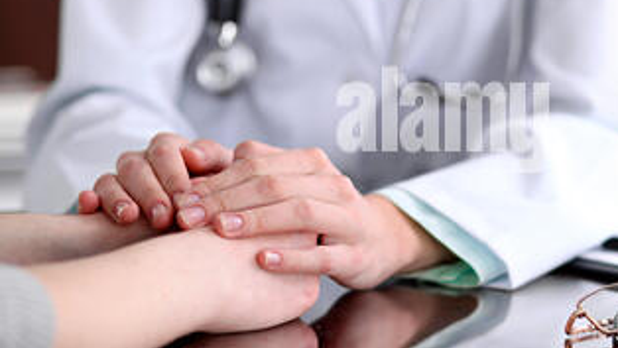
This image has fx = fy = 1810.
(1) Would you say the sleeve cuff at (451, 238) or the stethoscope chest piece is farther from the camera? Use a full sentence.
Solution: Of the sleeve cuff at (451, 238) and the stethoscope chest piece, the one with the larger depth is the stethoscope chest piece.
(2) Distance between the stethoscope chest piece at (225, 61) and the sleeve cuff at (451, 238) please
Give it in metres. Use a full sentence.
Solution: The Euclidean distance from the stethoscope chest piece at (225, 61) to the sleeve cuff at (451, 238) measures 0.4 m.
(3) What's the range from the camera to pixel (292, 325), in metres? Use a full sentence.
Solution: The camera is separated from pixel (292, 325) by 1.0 m.
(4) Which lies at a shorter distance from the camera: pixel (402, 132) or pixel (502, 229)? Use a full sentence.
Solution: From the camera's viewpoint, the closer of pixel (402, 132) and pixel (502, 229) is pixel (502, 229).
